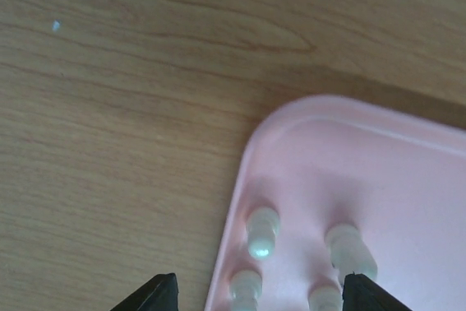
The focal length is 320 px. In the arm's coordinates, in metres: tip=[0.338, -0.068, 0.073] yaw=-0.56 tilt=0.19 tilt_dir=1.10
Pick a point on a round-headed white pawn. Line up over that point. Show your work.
Round-headed white pawn: at (263, 225)
Going straight down, the gripper lands at: (262, 246)
Offset right in the picture ≈ 0.000 m
Offset up in the picture ≈ 0.004 m
Picture right, in the arm's axes = (cos(yaw), sin(yaw)) = (cos(-0.56), sin(-0.56)) = (0.847, -0.531)
Picture up, in the arm's axes = (-sin(yaw), cos(yaw)) = (0.531, 0.847)
Move = offset right × picture right + offset up × picture up = 0.000 × (0.847, -0.531) + 0.004 × (0.531, 0.847) = (0.002, 0.003) m
New position = tip + move = (0.338, -0.068) + (0.002, 0.003) = (0.340, -0.065) m
Distance to move = √(0.002² + 0.003²) = 0.004 m
Lined up before the move (within 0.02 m)? 0.004 < 0.02, so yes
